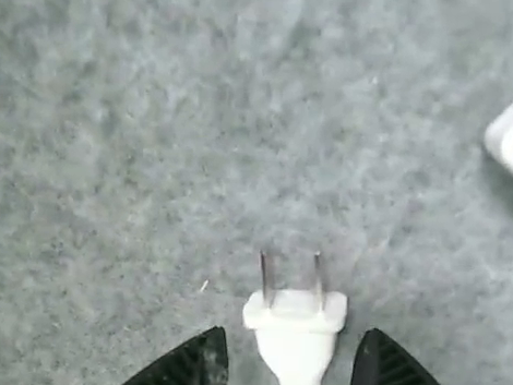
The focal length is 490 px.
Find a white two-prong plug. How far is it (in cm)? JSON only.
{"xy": [297, 324], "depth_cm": 11.9}
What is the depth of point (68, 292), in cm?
13.9
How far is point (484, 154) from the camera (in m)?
0.105
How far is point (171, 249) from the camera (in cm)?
12.8
